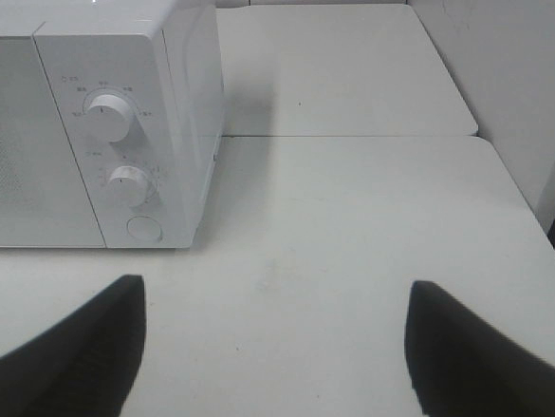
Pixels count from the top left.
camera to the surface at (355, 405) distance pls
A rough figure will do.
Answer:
15 in
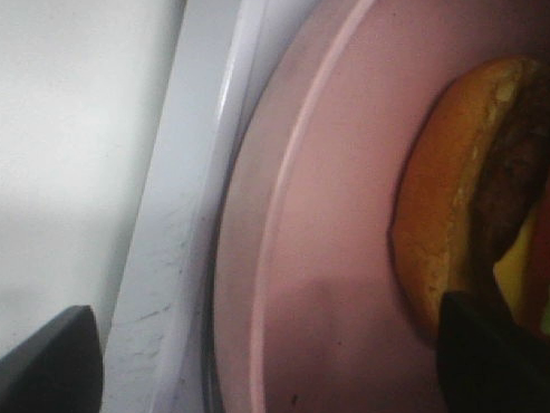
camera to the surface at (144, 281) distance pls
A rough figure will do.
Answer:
6 in
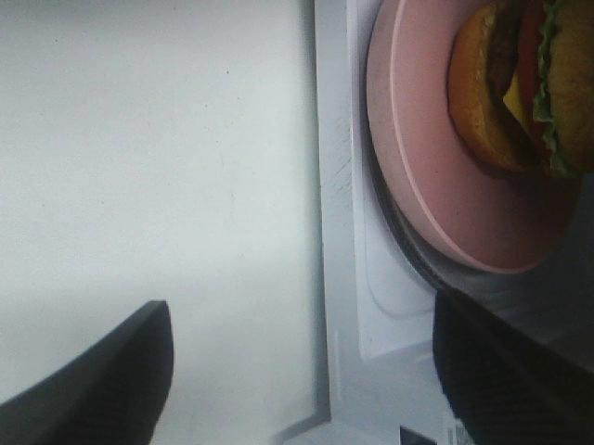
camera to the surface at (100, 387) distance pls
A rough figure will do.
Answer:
3 in
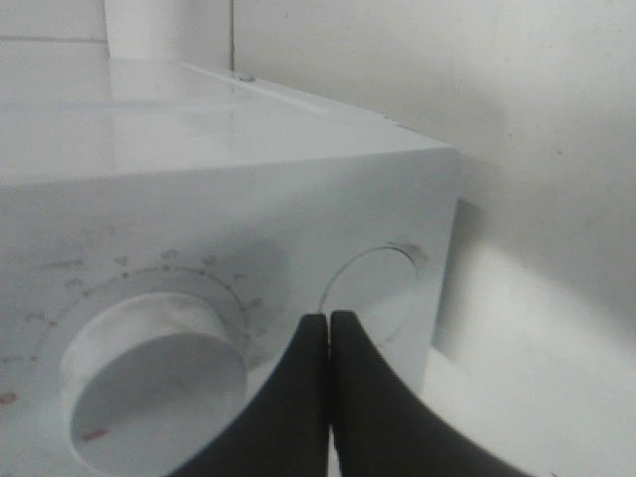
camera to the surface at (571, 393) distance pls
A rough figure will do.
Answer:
5 in
